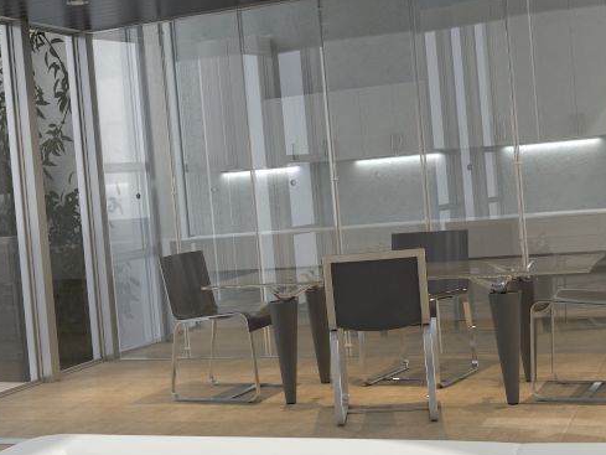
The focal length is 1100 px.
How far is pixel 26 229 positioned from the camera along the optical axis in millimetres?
8054

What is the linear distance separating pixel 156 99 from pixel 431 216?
237cm

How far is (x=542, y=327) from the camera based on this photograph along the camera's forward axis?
25.4 ft

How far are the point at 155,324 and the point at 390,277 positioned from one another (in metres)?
3.42

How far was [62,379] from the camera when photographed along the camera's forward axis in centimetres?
815

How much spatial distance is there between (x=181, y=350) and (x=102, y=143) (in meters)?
1.80

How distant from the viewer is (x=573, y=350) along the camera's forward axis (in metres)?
7.68

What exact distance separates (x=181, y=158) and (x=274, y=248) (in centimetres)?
104

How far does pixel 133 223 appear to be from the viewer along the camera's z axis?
28.9 feet

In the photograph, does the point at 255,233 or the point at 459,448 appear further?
the point at 255,233

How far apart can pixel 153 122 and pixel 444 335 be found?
9.20 ft

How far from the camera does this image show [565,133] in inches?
300

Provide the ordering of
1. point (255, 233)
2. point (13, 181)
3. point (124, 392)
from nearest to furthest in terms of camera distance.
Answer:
1. point (124, 392)
2. point (13, 181)
3. point (255, 233)

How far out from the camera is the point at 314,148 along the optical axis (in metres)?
8.21

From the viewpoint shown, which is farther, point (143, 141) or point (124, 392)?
point (143, 141)

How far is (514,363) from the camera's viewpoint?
613cm

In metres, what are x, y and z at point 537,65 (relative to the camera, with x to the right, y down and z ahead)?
(1.59, -1.11, 7.63)

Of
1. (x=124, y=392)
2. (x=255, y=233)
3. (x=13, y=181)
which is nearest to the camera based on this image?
(x=124, y=392)

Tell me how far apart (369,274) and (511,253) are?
222 centimetres

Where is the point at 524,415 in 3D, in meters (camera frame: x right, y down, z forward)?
(1.16, 0.99, 5.87)

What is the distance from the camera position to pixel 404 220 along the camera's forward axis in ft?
26.4

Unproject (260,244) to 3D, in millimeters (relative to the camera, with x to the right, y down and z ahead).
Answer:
(-327, 133, 8462)
